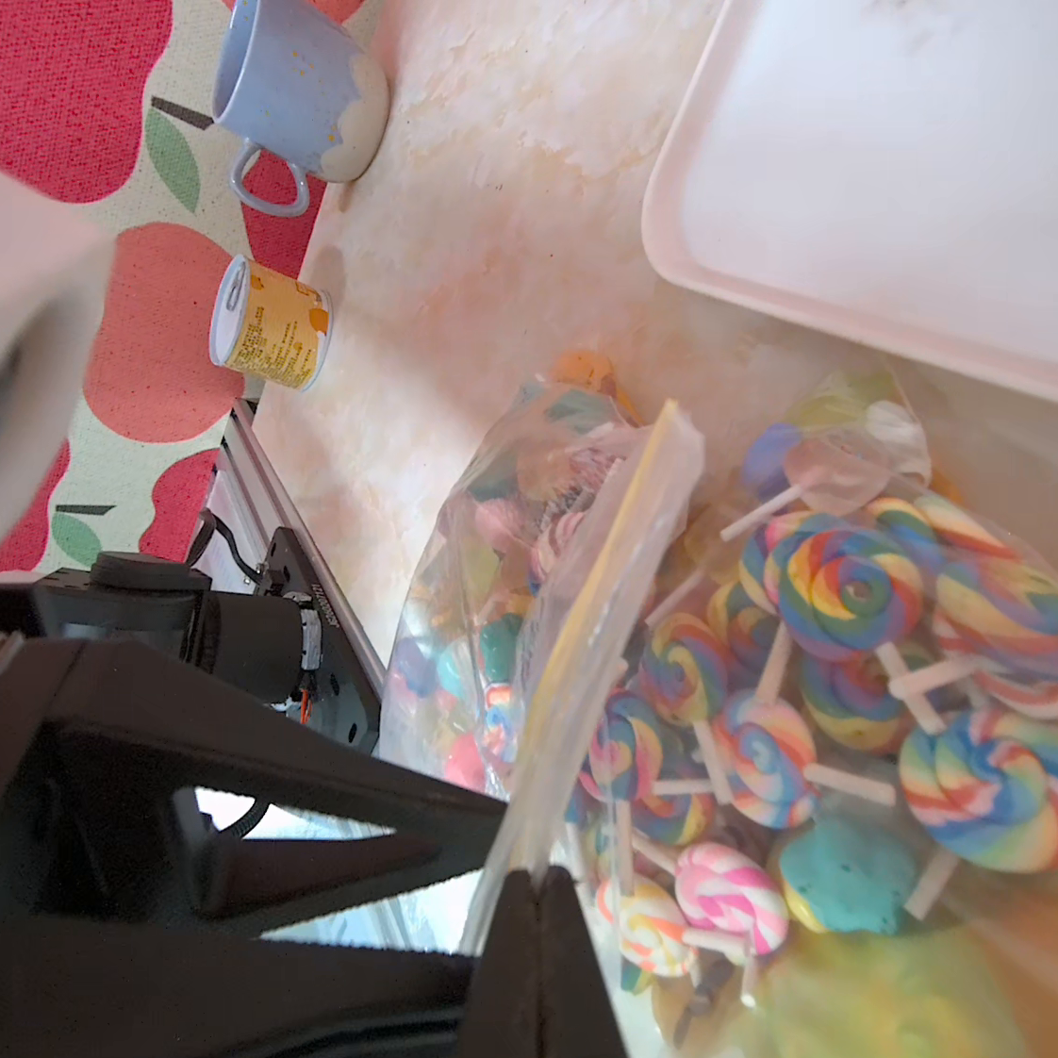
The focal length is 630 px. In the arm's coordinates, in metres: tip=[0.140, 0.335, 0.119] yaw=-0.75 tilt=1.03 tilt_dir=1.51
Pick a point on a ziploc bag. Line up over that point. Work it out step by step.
Ziploc bag: pixel (987, 882)
Going straight down, the gripper lands at: (531, 909)
Offset right in the image ~ 0.043 m
Offset up in the image ~ 0.002 m
Image right, in the arm's axes = (cos(yaw), sin(yaw)) = (cos(-0.75), sin(-0.75)) = (0.732, -0.682)
Image up, in the arm's axes = (-sin(yaw), cos(yaw)) = (0.682, 0.732)
Move = offset right * image right + offset up * image up = 0.043 * (0.732, -0.682) + 0.002 * (0.682, 0.732) = (0.033, -0.028) m
Goal = tip + move = (0.140, 0.335) + (0.033, -0.028) = (0.173, 0.307) m
Length of the move = sqrt(0.033**2 + (-0.028)**2) = 0.043 m
Lined up already (within 0.02 m)? 0.043 >= 0.02, so no
